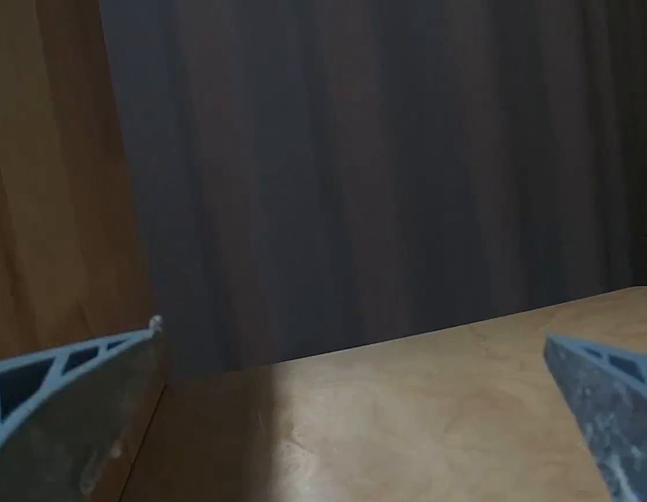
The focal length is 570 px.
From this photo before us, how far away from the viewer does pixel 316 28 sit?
2.966 ft

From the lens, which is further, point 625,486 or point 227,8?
point 227,8

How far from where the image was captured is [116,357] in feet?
0.332

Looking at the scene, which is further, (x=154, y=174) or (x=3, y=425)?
(x=154, y=174)

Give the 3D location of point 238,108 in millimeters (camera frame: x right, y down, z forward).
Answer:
(-144, -234, 926)

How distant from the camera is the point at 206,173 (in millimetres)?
944

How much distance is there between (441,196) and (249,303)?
1.269ft

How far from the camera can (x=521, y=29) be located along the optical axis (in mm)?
935

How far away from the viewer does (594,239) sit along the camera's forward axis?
3.400ft

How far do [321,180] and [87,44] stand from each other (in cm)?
62.5

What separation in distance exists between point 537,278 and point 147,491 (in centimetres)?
88.4

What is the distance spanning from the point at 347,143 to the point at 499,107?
0.920 feet

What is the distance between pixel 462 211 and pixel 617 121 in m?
0.348

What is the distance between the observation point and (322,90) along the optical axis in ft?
3.049

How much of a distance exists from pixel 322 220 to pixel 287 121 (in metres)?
0.182

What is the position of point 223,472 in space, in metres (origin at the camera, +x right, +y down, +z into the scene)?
(-0.057, 0.126, 0.328)

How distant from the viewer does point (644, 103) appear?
0.995m

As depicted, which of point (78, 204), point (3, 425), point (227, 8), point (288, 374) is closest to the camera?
point (3, 425)

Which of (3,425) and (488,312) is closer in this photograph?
(3,425)

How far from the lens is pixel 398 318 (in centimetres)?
103.1

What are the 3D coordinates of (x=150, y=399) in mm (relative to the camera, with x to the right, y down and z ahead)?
(-120, 104, 399)

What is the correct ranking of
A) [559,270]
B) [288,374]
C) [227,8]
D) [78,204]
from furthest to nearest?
[559,270] > [227,8] > [288,374] > [78,204]

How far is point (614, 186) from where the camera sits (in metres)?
1.018
